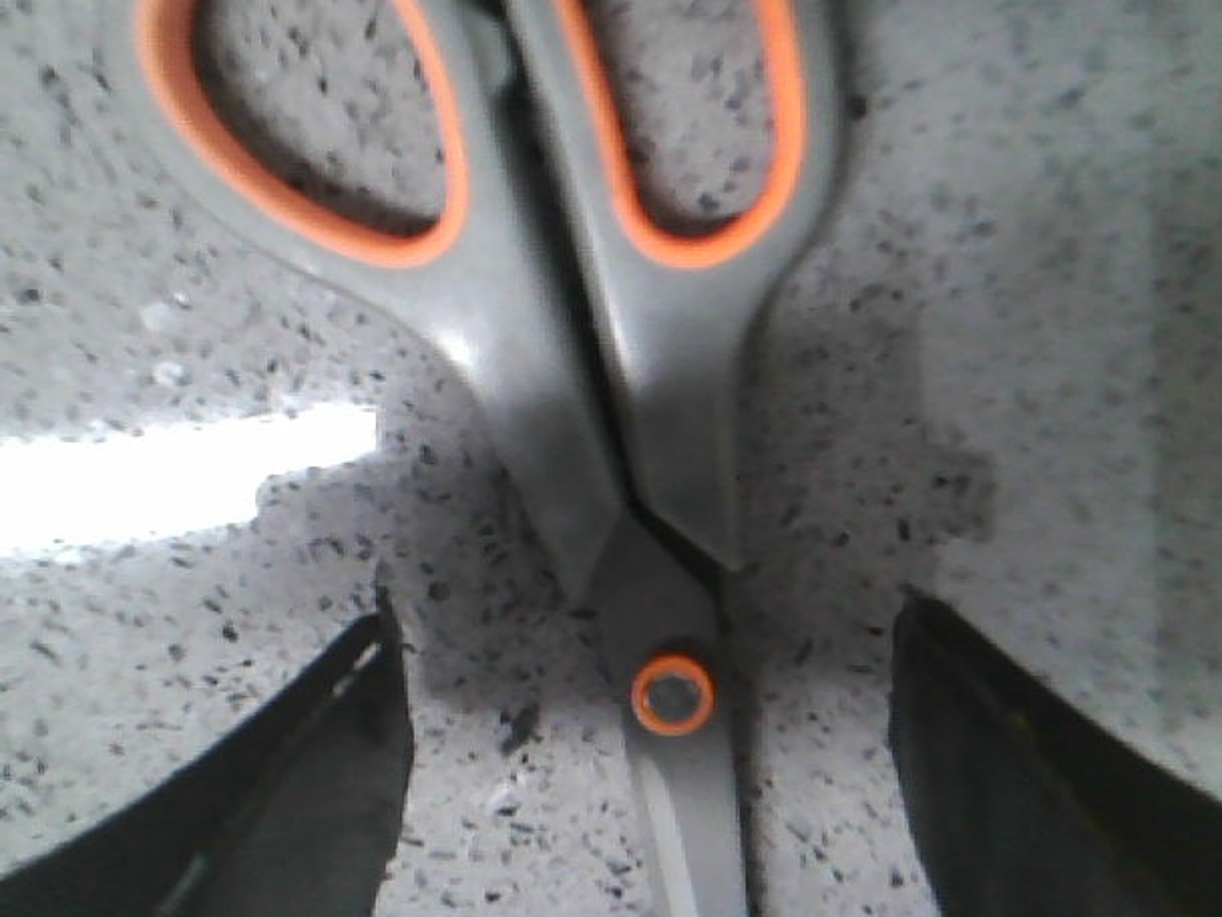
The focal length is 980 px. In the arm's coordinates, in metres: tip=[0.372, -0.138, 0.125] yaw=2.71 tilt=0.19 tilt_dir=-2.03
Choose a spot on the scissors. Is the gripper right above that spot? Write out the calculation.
Scissors: at (609, 415)
Where the gripper would land: (655, 649)
Error right in the picture: about -0.004 m
Error up in the picture: about 0.031 m
Picture right, in the arm's axes = (cos(yaw), sin(yaw)) = (cos(2.71), sin(2.71)) = (-0.908, 0.418)
Picture up, in the arm's axes = (-sin(yaw), cos(yaw)) = (-0.418, -0.908)
Move = error right * picture right + error up * picture up = -0.004 * (-0.908, 0.418) + 0.031 * (-0.418, -0.908) = (-0.009, -0.030) m
New position = tip + move = (0.372, -0.138) + (-0.009, -0.030) = (0.363, -0.168) m
Length of the move = sqrt((-0.009)^2 + (-0.030)^2) = 0.031 m
Lined up (within 0.02 m)? 0.031 >= 0.02, so no
